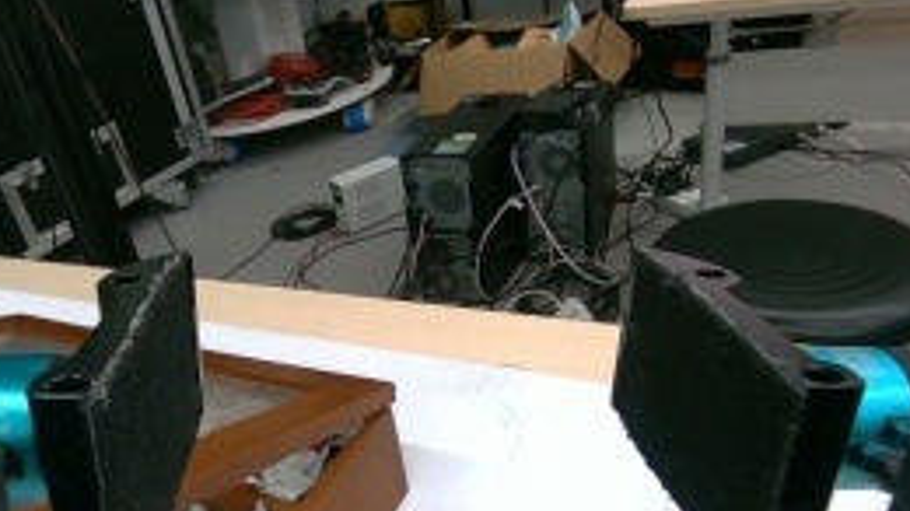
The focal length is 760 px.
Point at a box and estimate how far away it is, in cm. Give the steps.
Pixel: (491, 57)
Endpoints: (422, 75), (629, 38)
Apparent span = sqrt((629 - 422)**2 + (75 - 38)**2) = 210 px
Physical span ~ 67.4 cm
Distance from the camera = focal length * physical span / apparent span = 760 * 67.4 / 210 = 243.9 cm
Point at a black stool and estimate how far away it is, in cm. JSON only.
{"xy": [848, 274], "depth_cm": 81.0}
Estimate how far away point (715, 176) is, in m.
1.61
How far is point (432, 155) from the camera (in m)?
1.62
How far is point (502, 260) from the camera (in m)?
1.78
